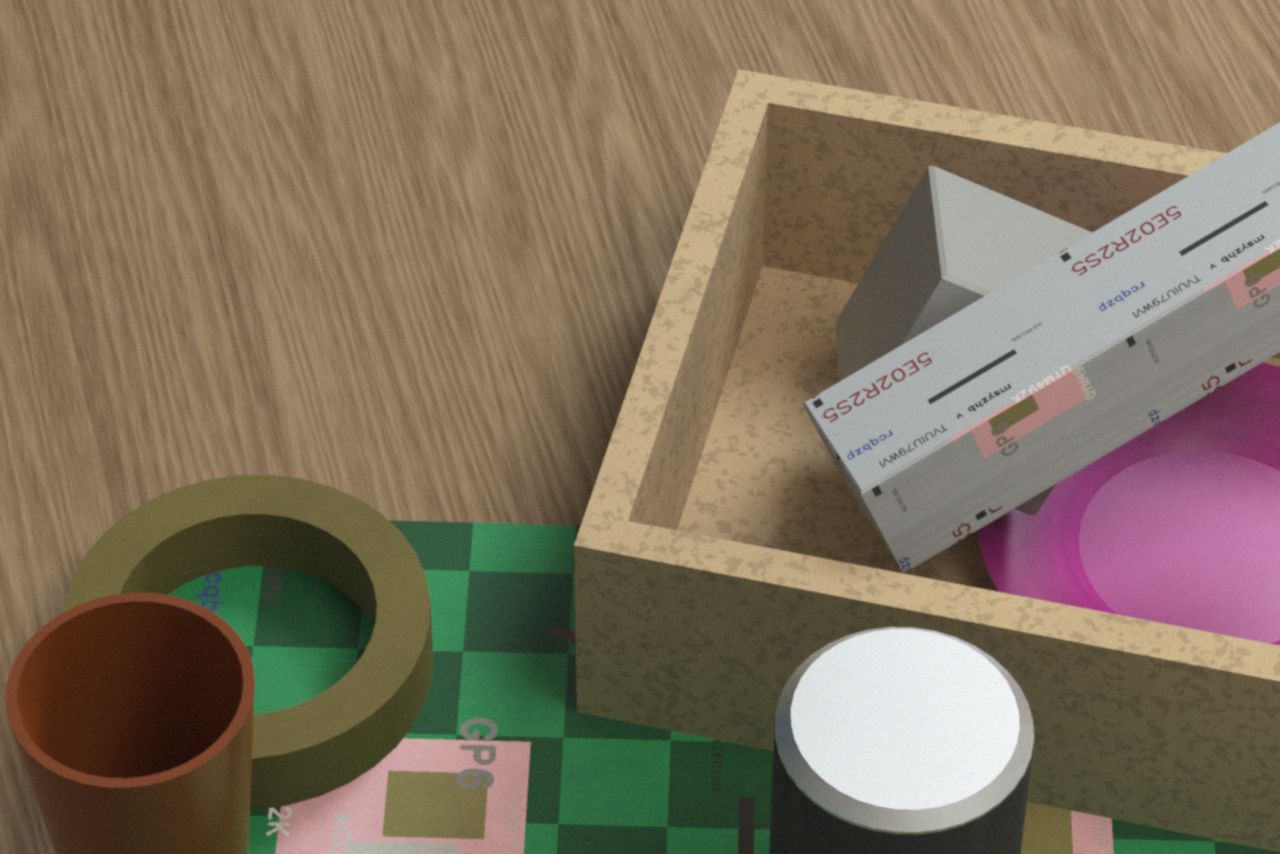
How far from the camera would you say the spot at pixel 1243,327 is, in mm?
1139 millimeters

distance camera the spot at pixel 174,601
Answer in mm.
1084 millimeters

What is the direct line distance between the spot at pixel 174,601 and the spot at pixel 173,489, in mm?
171 millimeters

What depth would a depth sensor at the camera report for the spot at pixel 1214,523, in mm?
1230 millimeters

Work out how far the spot at pixel 173,489 is from the camera's viewpoint. Answer in mm.
1252 millimeters

